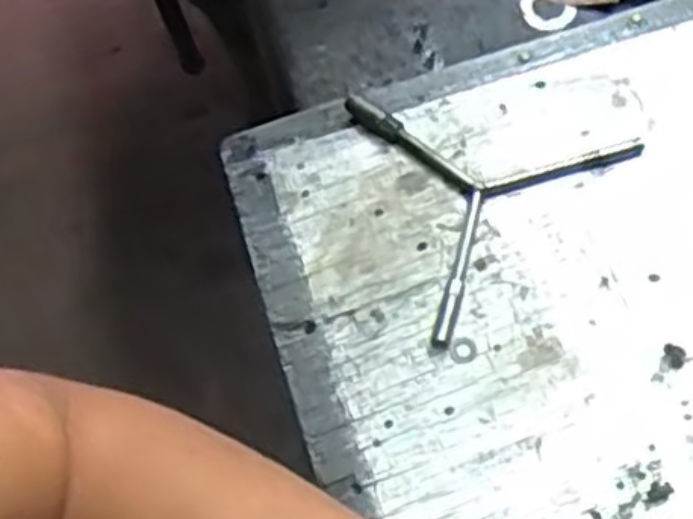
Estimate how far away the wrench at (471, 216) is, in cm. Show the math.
Edges: (381, 140), (640, 140)
Real size across the view: about 19.1 cm
Size in pixels = 640 - 381 = 259 px
Focal length: about 960 px
Distance = focal length * real size / size in pixels = 960 * 19.1 / 259 = 70.8 cm
